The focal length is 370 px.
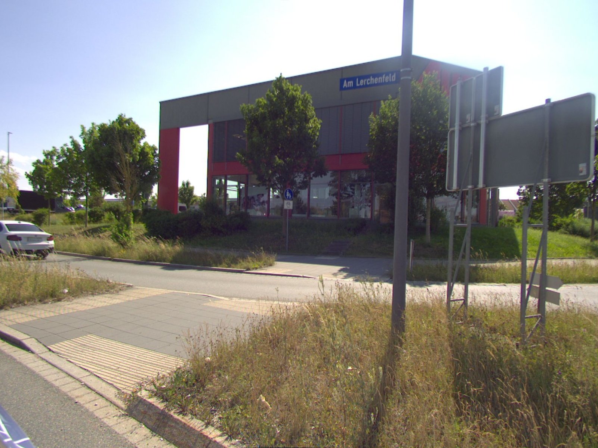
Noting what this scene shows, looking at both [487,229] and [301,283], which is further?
[487,229]

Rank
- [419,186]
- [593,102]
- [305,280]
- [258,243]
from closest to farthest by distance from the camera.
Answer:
[593,102], [305,280], [419,186], [258,243]

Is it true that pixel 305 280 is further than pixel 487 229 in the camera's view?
No

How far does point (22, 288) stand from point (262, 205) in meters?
24.3

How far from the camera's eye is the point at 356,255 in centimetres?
1738

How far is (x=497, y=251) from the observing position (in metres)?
18.2

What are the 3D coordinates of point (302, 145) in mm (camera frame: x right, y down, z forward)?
(166, -4025, 19699)

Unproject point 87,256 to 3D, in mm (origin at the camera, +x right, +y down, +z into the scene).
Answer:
(-9074, 1369, 15690)

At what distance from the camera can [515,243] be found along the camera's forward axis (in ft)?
65.3

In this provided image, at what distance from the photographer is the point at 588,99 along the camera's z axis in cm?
400

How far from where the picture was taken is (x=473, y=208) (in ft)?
17.1

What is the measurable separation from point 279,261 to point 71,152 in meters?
21.5

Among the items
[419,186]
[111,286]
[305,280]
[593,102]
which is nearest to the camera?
[593,102]

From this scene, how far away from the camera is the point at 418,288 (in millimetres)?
9325

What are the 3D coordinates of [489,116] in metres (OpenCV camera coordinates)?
(2.50, -1.38, 5.00)

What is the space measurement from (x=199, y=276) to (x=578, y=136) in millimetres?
9799

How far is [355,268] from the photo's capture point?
13.4 metres

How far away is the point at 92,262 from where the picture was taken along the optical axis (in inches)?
574

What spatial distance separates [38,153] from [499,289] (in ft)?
116

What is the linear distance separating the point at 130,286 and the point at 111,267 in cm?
543

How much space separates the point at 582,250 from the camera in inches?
792

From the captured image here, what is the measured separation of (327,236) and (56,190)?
2162 cm
